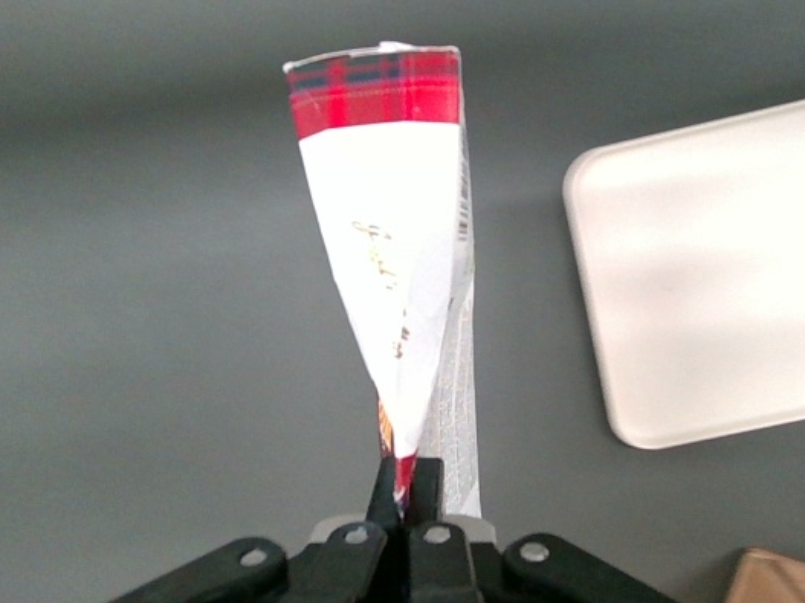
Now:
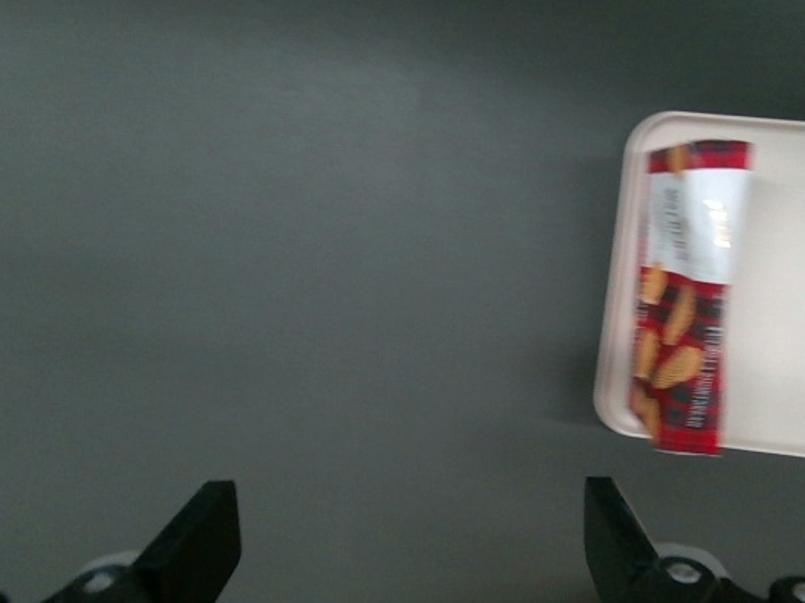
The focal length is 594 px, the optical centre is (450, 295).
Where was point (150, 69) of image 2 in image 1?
[102, 263]
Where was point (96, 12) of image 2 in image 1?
[35, 228]
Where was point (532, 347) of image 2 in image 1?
[537, 398]
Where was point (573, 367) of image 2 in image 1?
[580, 404]
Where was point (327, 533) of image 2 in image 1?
out of view
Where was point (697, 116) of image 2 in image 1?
[615, 146]
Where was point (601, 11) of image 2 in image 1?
[496, 80]
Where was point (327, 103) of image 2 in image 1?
[276, 241]
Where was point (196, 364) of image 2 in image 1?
[236, 514]
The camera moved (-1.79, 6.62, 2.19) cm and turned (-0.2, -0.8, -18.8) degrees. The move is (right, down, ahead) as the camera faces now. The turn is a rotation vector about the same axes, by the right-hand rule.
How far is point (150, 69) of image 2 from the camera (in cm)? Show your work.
In image 1: (102, 263)
Lens distortion: small
With the camera's turn undone = (102, 263) rotated by (0.2, 0.8, 18.8) degrees = (142, 153)
Disparity in y = 153 - 69 = 84 px
Pixels from centre = 153 - 295 = -142 px
Depth = (focal length * move down - pixels from centre * move ahead) / disparity = (594 * 6.62 - (-142) * 2.19) / 84 = (3932.28 - (-310.98)) / 84 = 4243.26 / 84 = 50.5 cm
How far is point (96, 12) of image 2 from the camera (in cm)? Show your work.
In image 1: (35, 228)
Lens distortion: small
With the camera's turn undone = (35, 228) rotated by (0.2, 0.8, 18.8) degrees = (90, 99)
Disparity in y = 99 - 12 = 87 px
Pixels from centre = 99 - 295 = -196 px
Depth = (focal length * move down - pixels from centre * move ahead) / disparity = (594 * 6.62 - (-196) * 2.19) / 87 = (3932.28 - (-429.24)) / 87 = 4361.52 / 87 = 50.1 cm
